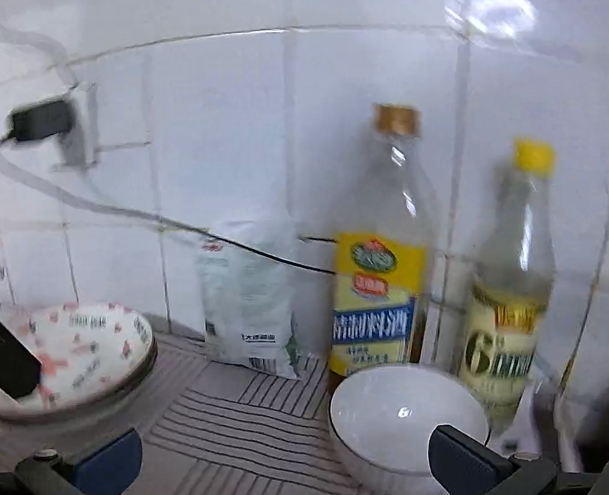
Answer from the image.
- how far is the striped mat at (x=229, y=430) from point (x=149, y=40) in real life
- It's about 37.9 centimeters.
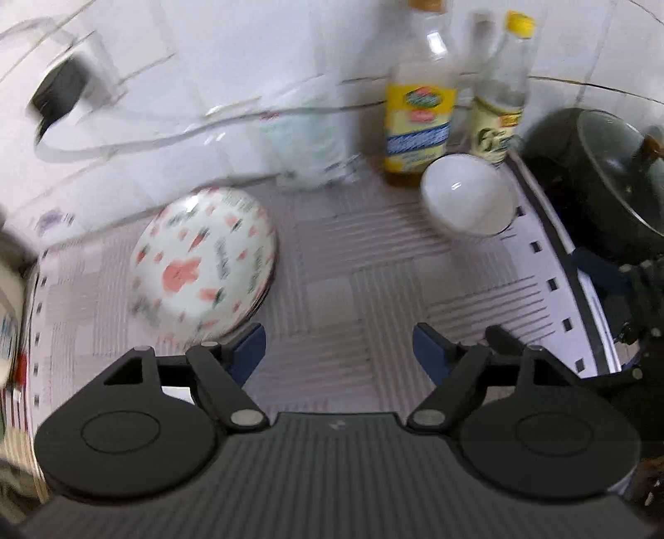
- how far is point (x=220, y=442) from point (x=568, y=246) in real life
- It's about 46.0 centimeters.
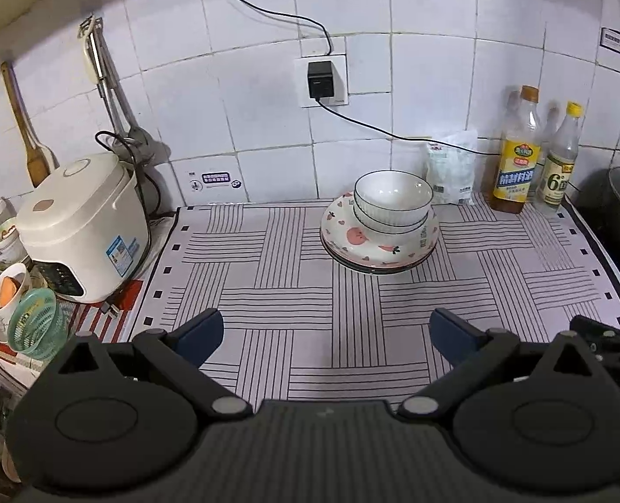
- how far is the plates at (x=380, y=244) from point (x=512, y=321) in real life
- It's about 23.7 centimeters.
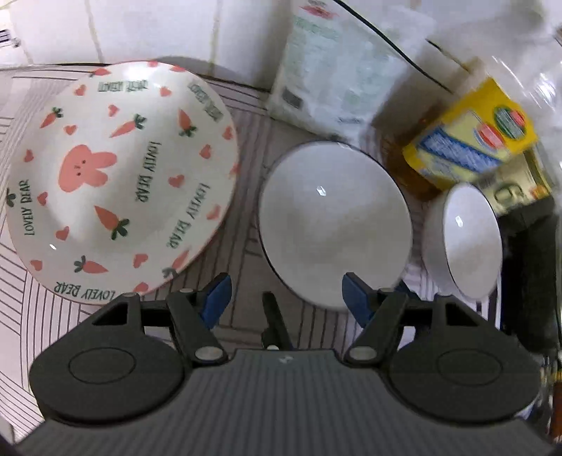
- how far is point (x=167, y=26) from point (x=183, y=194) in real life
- It's about 17.5 centimeters.
